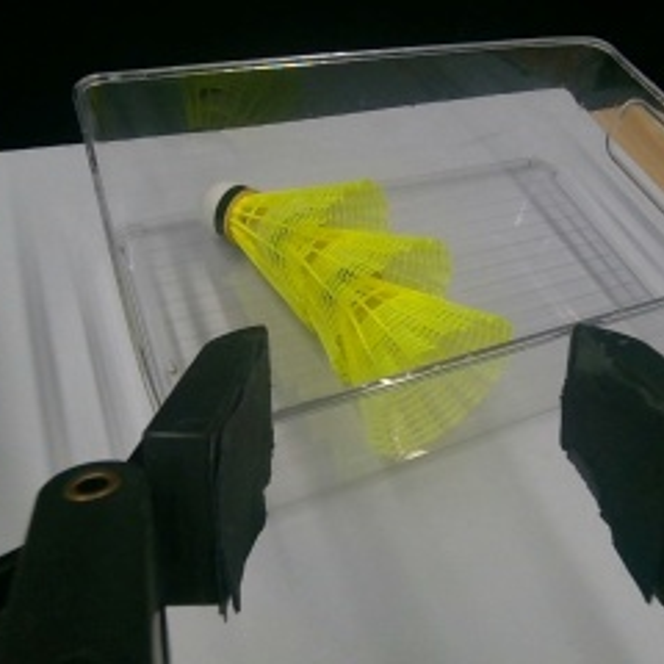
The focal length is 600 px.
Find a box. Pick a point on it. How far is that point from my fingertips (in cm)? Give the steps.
Where the fingertips would meet: pixel (414, 366), depth ≈ 11.2 cm
Box: pixel (607, 222), depth ≈ 34.6 cm
Ahead = object depth - fingertip depth = 34.6 - 11.2 = 23.4 cm
Right of the fingertips ≈ 13.0 cm
Down from the fingertips ≈ -6.9 cm
Distance = √(ahead² + right² + down²) = √(23.4² + 13.0² + (-6.9)²) = 27.6 cm
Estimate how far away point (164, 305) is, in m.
0.26
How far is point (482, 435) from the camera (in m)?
0.25
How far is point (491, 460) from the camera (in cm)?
24.2
